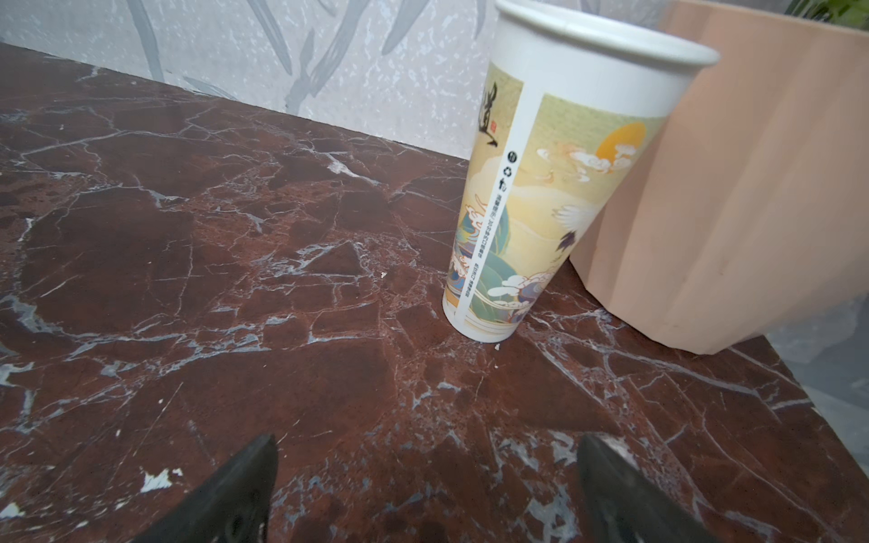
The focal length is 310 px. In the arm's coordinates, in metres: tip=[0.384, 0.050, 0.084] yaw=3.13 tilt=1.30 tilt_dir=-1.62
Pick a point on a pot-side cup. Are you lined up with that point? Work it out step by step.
Pot-side cup: pixel (541, 188)
Spot straight below the gripper: (402, 513)
Gap right in the picture ≈ 0.044 m
Gap up in the picture ≈ 0.088 m
Picture right, in the arm's axes = (cos(yaw), sin(yaw)) = (cos(3.13), sin(3.13)) = (-1.000, 0.012)
Picture up, in the arm's axes = (-sin(yaw), cos(yaw)) = (-0.012, -1.000)
Move = gap right * picture right + gap up * picture up = 0.044 * (-1.000, 0.012) + 0.088 * (-0.012, -1.000) = (-0.045, -0.087) m
Target = tip + move = (0.384, 0.050) + (-0.045, -0.087) = (0.339, -0.037) m
Distance to move = sqrt((-0.045)^2 + (-0.087)^2) = 0.098 m
Lined up (within 0.02 m)? 0.098 >= 0.02, so no
